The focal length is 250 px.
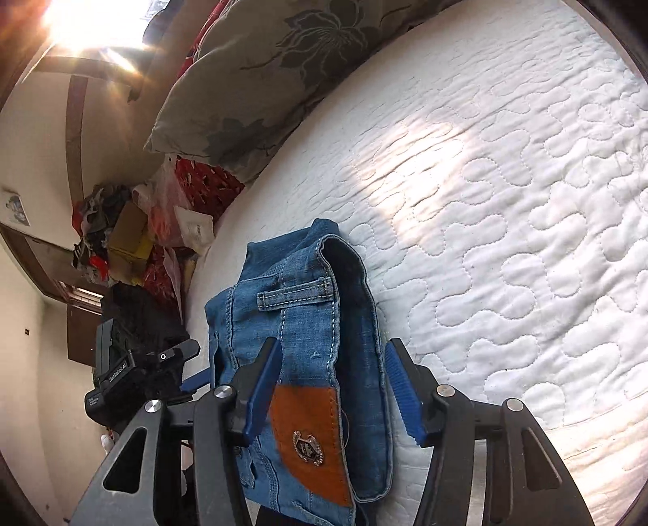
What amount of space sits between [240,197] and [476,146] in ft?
1.701

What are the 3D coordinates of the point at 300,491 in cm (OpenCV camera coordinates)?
(-2.0, 14.4, 12.3)

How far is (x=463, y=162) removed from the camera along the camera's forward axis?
12.5cm

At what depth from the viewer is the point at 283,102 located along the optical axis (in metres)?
0.334

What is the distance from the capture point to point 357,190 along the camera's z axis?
19.1 cm

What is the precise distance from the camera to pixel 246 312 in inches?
6.77

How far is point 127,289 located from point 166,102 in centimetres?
77.0

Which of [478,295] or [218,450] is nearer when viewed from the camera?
[218,450]

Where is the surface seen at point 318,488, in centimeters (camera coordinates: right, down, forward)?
(-0.7, 12.5, 11.0)

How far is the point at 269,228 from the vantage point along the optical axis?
303mm

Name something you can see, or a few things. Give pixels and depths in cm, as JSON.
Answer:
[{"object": "pants", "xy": [308, 324], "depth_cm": 13.7}]

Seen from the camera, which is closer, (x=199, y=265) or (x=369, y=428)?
(x=369, y=428)

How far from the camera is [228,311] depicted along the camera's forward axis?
184 mm

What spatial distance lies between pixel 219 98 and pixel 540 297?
0.457 metres

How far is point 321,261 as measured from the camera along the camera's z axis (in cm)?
14.0

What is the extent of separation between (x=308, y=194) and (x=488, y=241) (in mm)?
187

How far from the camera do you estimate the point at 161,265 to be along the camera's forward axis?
0.876 metres

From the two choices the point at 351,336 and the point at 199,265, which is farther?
the point at 199,265
